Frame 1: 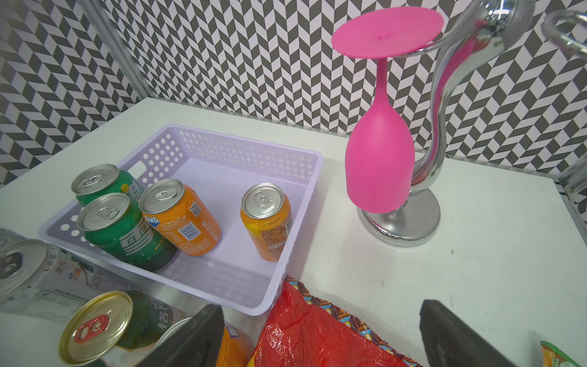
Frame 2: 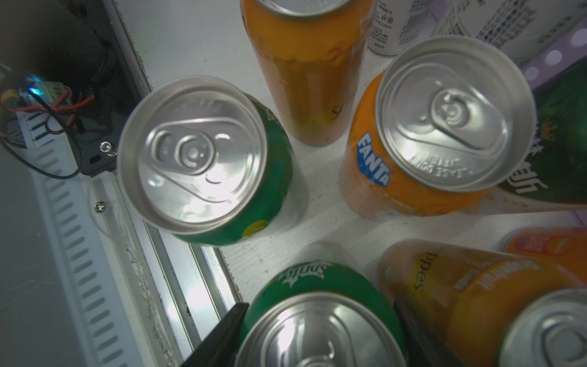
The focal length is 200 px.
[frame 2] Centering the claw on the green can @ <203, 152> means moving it 41 millimeters left and 67 millimeters up.
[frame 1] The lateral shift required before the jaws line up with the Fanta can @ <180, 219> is 169 millimeters left.
